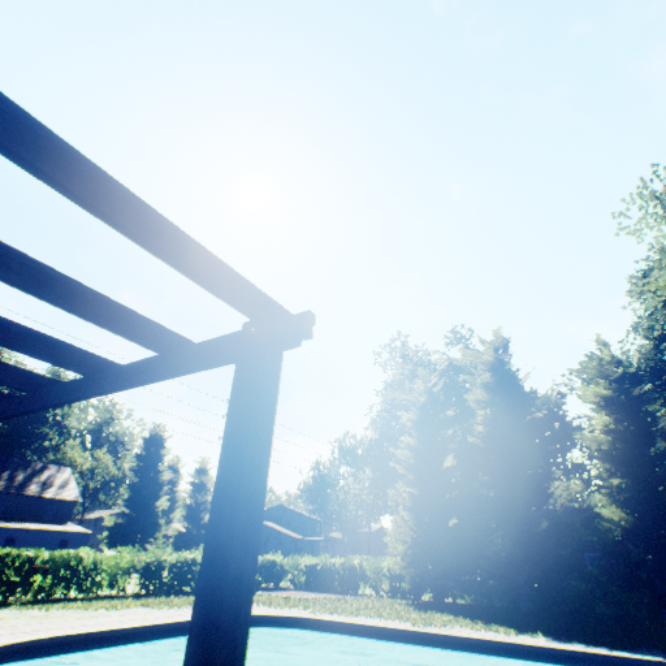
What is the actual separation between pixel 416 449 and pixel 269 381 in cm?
2191

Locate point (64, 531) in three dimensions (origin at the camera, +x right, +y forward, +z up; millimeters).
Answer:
(-28513, 45018, -21394)

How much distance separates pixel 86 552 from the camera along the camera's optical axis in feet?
58.6

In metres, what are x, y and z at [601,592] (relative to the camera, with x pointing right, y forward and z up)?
(12.28, 17.70, -11.89)

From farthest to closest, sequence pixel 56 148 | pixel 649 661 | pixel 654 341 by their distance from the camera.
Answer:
pixel 654 341, pixel 649 661, pixel 56 148

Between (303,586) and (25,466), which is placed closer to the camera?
(303,586)

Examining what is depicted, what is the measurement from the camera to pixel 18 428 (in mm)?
56732

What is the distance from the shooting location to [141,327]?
2479 mm

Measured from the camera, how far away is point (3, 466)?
4908 centimetres

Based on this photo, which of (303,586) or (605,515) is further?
(303,586)

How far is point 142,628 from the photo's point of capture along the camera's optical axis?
11568 millimetres

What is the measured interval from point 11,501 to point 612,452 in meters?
56.6

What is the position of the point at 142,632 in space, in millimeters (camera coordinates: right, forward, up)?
(-5316, 11562, -8468)

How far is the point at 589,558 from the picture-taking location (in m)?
31.0

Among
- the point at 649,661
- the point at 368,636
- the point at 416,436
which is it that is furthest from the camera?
the point at 416,436

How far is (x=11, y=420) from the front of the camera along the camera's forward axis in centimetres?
5468

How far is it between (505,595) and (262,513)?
2386 centimetres

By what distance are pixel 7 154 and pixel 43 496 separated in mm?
60132

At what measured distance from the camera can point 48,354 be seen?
9.15 ft

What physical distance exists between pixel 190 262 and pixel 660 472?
22936mm

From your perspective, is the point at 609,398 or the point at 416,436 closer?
the point at 609,398

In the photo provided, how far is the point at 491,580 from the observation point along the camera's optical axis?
64.4 ft

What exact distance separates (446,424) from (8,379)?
2295cm
